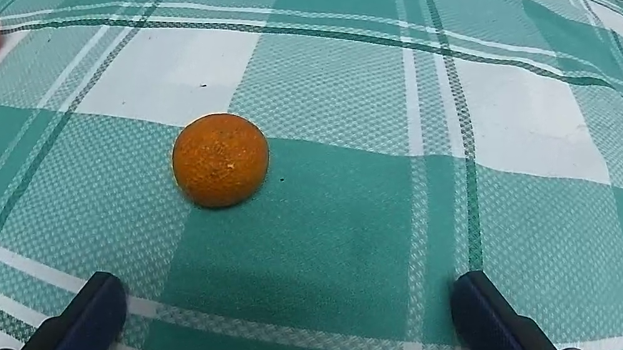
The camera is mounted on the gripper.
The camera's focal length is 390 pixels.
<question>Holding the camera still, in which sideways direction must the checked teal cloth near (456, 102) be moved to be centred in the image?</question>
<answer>left</answer>
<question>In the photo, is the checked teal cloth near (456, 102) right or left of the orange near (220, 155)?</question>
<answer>right</answer>
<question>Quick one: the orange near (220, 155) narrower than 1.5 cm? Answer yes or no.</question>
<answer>no</answer>
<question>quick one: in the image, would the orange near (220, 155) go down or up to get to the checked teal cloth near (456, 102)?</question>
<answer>up</answer>
